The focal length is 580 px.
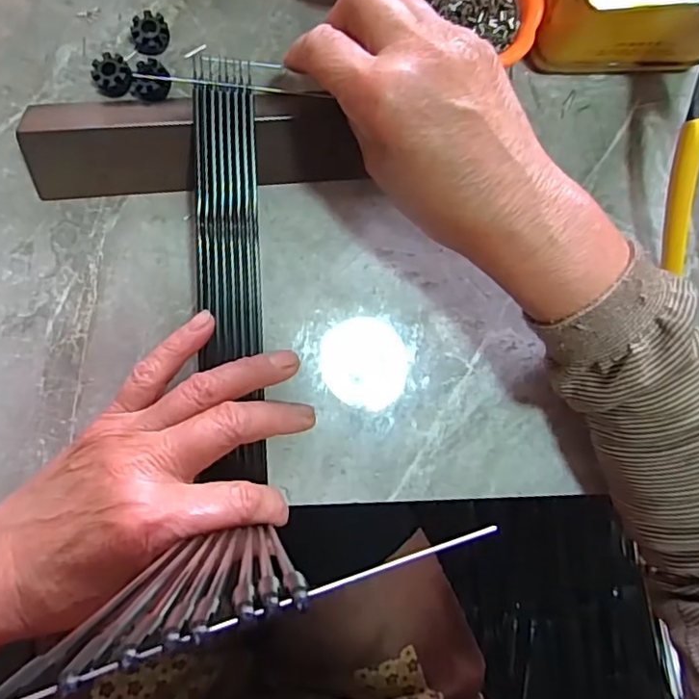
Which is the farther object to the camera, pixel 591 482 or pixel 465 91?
pixel 591 482

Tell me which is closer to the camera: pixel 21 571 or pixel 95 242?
pixel 21 571

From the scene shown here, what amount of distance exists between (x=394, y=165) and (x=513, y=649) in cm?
101.5

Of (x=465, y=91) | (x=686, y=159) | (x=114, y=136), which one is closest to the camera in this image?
(x=465, y=91)

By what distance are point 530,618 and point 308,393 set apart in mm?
913

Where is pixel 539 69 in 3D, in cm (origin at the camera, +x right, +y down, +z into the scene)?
(10.9, -16.3, 33.6)

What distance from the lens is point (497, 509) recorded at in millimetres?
1036

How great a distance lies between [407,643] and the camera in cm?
46.7

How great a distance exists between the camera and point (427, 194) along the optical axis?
24.1 centimetres

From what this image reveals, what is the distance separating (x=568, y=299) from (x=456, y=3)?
7.63 inches

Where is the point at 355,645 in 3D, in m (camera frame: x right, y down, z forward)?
(0.003, 0.222, 0.457)

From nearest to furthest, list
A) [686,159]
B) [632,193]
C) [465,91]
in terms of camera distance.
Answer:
[465,91]
[686,159]
[632,193]

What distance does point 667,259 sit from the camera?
33.4 cm

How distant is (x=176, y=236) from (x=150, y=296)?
0.111 feet

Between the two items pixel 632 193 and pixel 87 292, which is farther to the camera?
pixel 632 193

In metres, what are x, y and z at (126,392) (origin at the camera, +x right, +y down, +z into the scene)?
(-0.104, 0.019, 0.267)

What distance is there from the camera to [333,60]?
23.1 centimetres

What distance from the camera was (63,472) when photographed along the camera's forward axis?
256 millimetres

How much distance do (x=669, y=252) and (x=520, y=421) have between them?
125 millimetres

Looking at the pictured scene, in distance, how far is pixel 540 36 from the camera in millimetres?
321

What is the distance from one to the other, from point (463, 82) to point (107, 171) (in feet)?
0.59

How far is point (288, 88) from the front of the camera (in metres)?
0.31

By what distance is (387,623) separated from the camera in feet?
1.50
